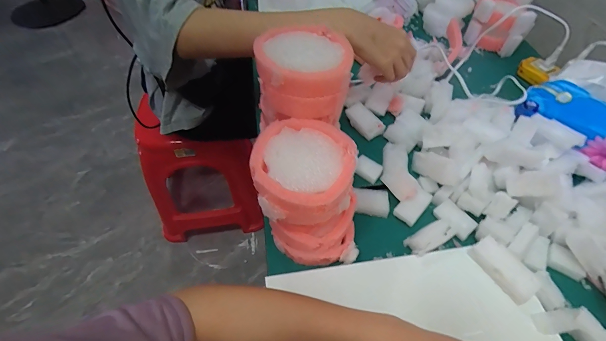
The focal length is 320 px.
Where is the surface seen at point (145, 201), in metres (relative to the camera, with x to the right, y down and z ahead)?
(-0.623, 0.124, 1.255)

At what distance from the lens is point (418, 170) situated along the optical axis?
44.8 cm

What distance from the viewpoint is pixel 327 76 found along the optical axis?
0.31 m

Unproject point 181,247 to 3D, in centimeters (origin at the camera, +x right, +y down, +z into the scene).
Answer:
(-45.5, 28.7, 118.1)

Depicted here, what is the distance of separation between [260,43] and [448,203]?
0.31 meters

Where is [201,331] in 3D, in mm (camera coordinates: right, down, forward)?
(-94, 149, 293)

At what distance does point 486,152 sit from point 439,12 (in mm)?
397

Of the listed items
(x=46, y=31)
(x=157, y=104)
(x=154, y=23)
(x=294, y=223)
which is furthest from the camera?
(x=46, y=31)

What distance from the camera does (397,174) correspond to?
422 mm

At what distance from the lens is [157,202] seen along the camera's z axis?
105.0cm

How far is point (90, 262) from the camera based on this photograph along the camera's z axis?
1.12m

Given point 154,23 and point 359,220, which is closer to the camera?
point 359,220

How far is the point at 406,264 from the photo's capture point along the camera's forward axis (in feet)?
1.23

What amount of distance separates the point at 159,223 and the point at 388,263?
1.04 metres

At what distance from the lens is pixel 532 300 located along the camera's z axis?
34.9 cm

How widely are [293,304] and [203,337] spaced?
0.09 m

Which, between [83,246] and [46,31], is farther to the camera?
[46,31]

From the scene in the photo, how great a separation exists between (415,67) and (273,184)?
410mm

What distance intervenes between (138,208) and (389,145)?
43.61 inches

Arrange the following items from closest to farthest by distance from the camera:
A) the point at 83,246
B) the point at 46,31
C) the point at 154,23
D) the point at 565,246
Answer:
1. the point at 565,246
2. the point at 154,23
3. the point at 83,246
4. the point at 46,31

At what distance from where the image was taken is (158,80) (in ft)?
2.24

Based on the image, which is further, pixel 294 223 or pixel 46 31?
pixel 46 31

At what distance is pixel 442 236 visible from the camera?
0.38m
